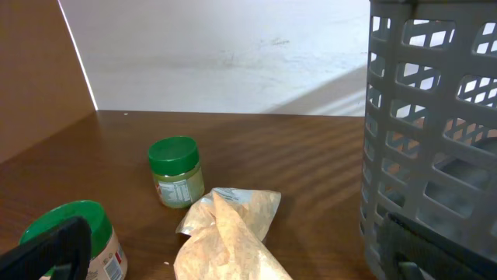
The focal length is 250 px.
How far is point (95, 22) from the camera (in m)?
0.593
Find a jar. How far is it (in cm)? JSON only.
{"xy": [173, 152], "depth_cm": 32.6}
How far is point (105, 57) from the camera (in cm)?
63.5
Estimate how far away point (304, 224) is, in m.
0.323
